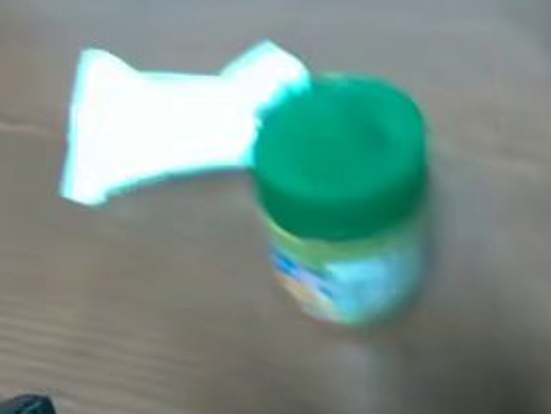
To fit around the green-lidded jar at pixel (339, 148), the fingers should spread 6.0 centimetres.
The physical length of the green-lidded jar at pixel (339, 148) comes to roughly 10.1 centimetres.
